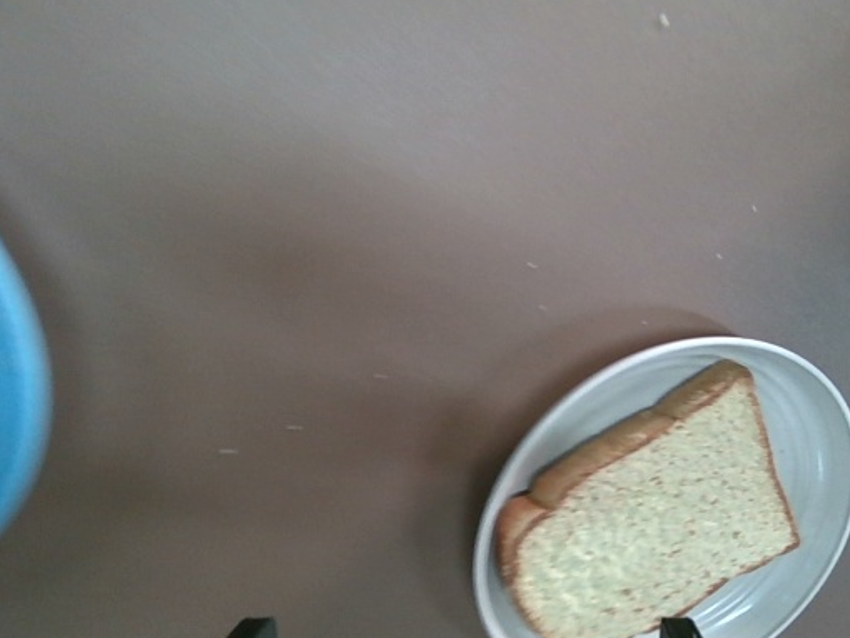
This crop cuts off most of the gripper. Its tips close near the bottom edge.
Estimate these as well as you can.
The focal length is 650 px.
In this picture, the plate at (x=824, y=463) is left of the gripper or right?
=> right
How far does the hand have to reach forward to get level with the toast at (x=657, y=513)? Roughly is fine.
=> 14 cm
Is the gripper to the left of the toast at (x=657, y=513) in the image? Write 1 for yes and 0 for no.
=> 1
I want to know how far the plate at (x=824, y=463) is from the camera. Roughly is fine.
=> 33 cm
